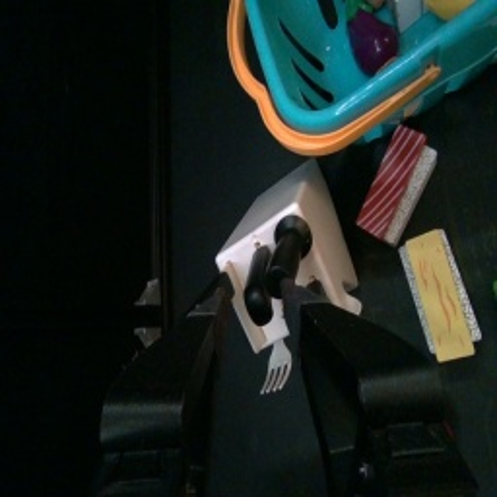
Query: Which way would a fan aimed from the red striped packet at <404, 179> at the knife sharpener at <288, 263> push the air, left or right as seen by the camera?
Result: Left
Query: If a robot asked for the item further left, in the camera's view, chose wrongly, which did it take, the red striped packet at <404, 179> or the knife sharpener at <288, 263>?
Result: The red striped packet
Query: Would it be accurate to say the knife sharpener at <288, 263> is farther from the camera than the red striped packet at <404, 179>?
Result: No
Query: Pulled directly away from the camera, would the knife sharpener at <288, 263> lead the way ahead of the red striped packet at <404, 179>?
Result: No
